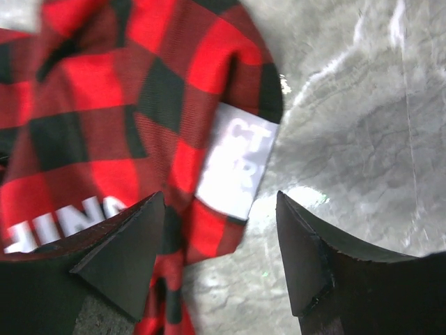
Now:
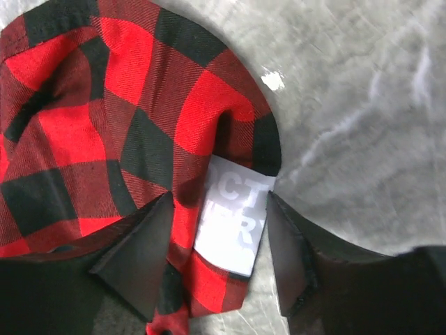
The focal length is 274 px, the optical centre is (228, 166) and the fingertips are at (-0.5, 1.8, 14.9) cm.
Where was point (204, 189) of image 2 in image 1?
[210, 135]
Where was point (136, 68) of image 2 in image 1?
[157, 19]
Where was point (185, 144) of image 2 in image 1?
[195, 91]
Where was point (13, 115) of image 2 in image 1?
[43, 58]
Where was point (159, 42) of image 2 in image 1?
out of view
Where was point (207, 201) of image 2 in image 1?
[213, 147]
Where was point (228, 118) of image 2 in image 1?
[236, 66]
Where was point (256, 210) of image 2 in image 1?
[258, 155]
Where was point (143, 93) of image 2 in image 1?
[162, 41]
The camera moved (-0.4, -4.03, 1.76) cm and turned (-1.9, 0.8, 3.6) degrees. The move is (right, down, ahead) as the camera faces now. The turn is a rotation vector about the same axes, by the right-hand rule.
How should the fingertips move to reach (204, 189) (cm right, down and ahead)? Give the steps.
Match in image 1: (210, 135)
Lens distortion: small
Corrected for the turn = (210, 135) rotated by (1.9, -0.8, -3.6) degrees = (204, 127)
Disparity in y = 127 - 189 = -62 px
Pixels from centre = 127 - 166 = -39 px
Depth = (focal length × move down - pixels from centre × move ahead) / disparity = (274 × (-4.03) - (-39) × 1.76) / (-62) = (-1104.22 - (-68.64)) / (-62) = -1035.58 / (-62) = 16.7 cm
Right of the camera = (x - centre x) × depth / focal length = (204 - 228) × 16.7 / 274 = -1.5 cm
Down from the camera = (y - centre y) × depth / focal length = (189 - 166) × 16.7 / 274 = 1.4 cm
Offset = (right, down, depth) - fingertips = (-1.5, 1.4, 16.7) - (-0.5, 1.8, 14.9) = (-1.0, -0.4, 1.8) cm
Between the fingers? maybe
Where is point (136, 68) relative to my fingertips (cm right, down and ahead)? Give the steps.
Match in image 1: (157, 19)
Lens distortion: small
Corrected for the turn = (157, 19) rotated by (1.9, -0.8, -3.6) degrees = (142, 11)
Disparity in y = 11 - 68 = -57 px
Pixels from centre = 11 - 166 = -155 px
Depth = (focal length × move down - pixels from centre × move ahead) / disparity = (274 × (-4.03) - (-155) × 1.76) / (-57) = (-1104.22 - (-272.8)) / (-57) = -831.42 / (-57) = 14.6 cm
Right of the camera = (x - centre x) × depth / focal length = (136 - 228) × 14.6 / 274 = -4.9 cm
Down from the camera = (y - centre y) × depth / focal length = (68 - 166) × 14.6 / 274 = -5.2 cm
Offset = (right, down, depth) - fingertips = (-4.9, -5.2, 14.6) - (-0.5, 1.8, 14.9) = (-4.4, -7.0, -0.3) cm
Between the fingers? no
